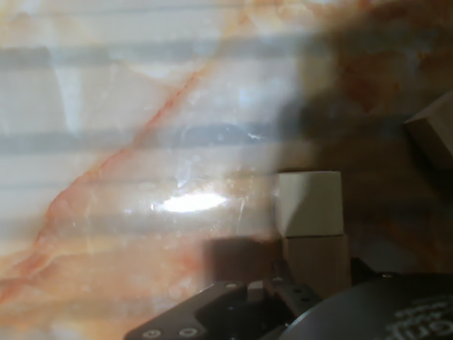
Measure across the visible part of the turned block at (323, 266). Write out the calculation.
Actual span: about 2.8 cm
Edges: (290, 268), (349, 266)
Span in the image = sqrt((349 - 290)^2 + (268 - 266)^2) = 59 px
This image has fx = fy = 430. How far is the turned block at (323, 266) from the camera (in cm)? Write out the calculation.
Distance from the camera = focal length * actual span / span in the image = 430 * 2.8 / 59 = 20.4 cm
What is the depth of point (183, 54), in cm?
22.7
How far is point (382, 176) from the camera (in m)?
0.230
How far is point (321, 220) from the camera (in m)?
0.199
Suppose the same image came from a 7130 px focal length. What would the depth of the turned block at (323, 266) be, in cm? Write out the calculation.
Distance from the camera = focal length * actual span / span in the image = 7130 * 2.8 / 59 = 338.4 cm
